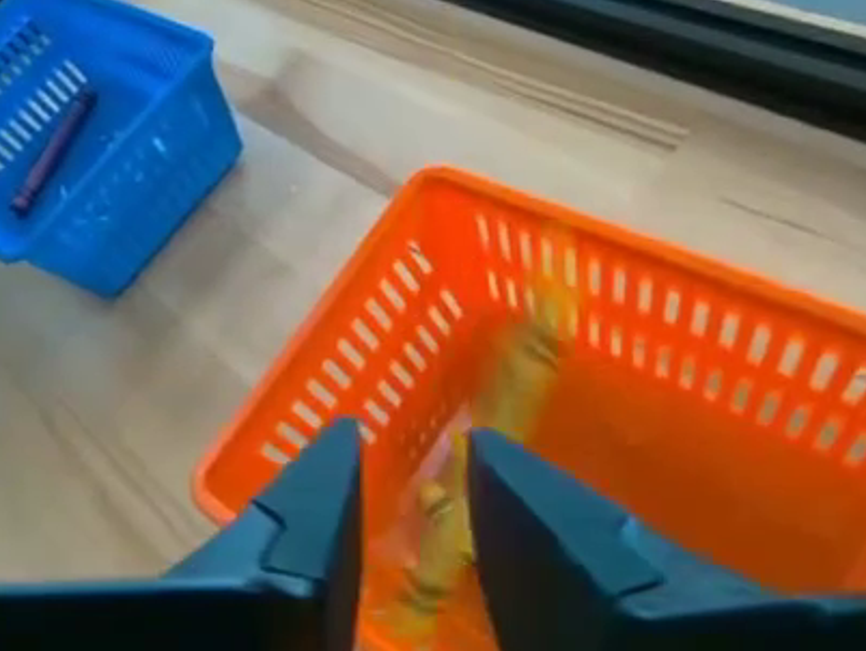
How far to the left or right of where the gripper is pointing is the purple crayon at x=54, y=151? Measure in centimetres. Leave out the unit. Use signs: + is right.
-16.8
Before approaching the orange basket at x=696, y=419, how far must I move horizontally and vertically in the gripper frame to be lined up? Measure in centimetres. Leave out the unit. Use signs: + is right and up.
(+8.2, -3.4)
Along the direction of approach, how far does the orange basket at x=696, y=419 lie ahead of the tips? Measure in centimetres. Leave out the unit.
7.7
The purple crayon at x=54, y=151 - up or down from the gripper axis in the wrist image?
up
